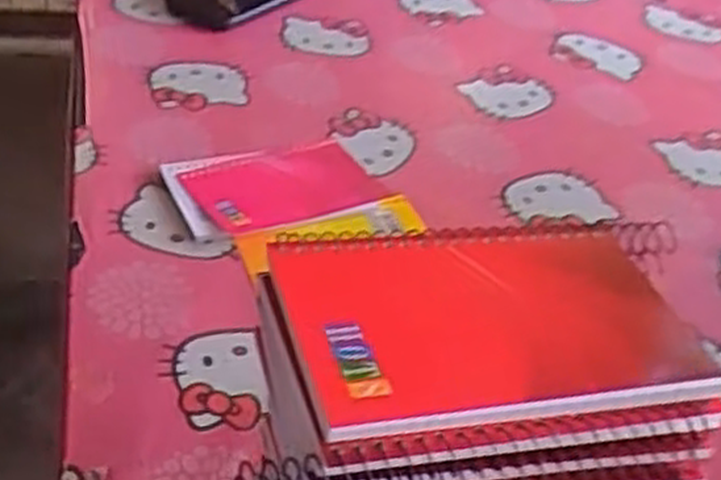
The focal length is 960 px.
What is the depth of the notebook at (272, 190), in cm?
65.3
